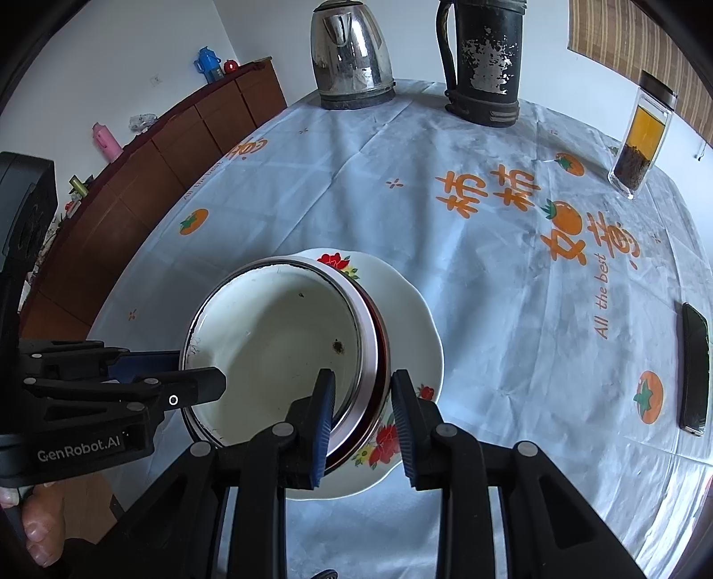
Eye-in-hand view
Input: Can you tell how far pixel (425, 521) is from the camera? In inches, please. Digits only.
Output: 5.8
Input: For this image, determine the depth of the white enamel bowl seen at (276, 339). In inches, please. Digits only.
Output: 7.1
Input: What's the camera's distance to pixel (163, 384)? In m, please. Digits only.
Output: 0.096
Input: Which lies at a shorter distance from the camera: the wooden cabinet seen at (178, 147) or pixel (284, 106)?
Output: wooden cabinet seen at (178, 147)
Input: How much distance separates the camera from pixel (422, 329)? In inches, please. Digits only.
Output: 6.8
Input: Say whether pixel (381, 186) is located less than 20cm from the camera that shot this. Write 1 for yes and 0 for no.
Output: 0
